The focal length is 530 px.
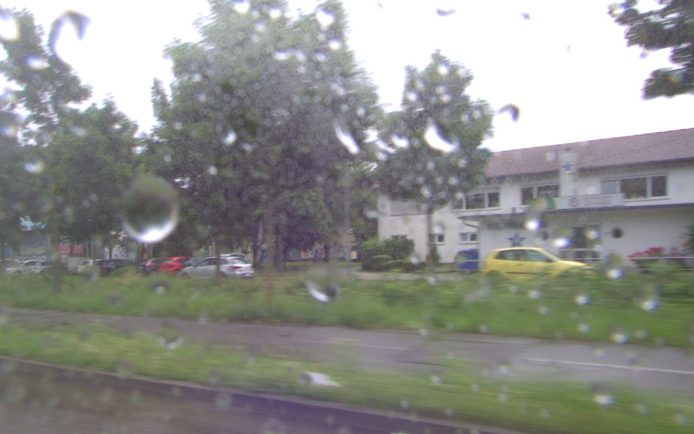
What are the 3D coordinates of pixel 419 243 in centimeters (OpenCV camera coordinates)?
(558, 204, 4193)

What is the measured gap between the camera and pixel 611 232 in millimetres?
26965

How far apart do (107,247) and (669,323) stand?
61.4m

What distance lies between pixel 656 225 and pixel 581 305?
18833 mm

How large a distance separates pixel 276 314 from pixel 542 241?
21.0 m

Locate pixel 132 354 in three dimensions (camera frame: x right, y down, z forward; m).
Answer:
(-2.85, 1.75, 6.80)

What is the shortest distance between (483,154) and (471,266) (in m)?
13.8

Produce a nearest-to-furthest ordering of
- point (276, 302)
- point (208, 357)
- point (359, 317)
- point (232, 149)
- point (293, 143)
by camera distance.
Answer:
1. point (208, 357)
2. point (359, 317)
3. point (293, 143)
4. point (276, 302)
5. point (232, 149)

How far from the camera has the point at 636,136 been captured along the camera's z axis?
40.2 m

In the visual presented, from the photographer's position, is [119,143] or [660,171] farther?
[660,171]

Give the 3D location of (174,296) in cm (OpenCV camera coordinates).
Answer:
(-426, 188, 1275)

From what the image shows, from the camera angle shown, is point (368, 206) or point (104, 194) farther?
point (368, 206)

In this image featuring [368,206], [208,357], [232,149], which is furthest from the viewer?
[368,206]

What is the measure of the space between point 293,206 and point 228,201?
44.7ft

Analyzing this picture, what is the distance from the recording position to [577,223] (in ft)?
91.2

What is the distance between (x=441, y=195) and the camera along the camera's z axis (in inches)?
711

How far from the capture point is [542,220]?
93.7 ft

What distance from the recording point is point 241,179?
71.7ft

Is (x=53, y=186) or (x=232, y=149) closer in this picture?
(x=232, y=149)

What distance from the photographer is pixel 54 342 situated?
7.85 meters

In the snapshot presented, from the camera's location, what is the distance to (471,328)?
355 inches

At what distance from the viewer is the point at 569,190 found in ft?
110

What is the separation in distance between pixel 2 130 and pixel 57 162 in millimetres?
1805
